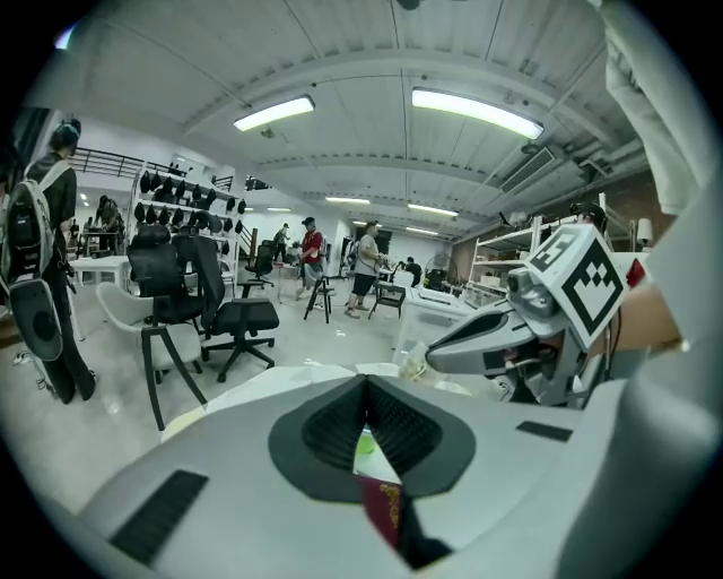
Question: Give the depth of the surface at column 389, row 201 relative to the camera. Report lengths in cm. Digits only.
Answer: 427.0

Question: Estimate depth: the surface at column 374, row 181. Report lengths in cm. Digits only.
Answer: 349.1

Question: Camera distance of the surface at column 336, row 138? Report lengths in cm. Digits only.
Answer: 215.8

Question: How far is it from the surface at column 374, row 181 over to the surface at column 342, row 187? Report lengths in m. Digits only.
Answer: 1.000

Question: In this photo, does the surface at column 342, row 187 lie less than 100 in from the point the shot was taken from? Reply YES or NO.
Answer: NO

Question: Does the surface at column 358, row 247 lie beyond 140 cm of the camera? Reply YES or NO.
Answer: YES

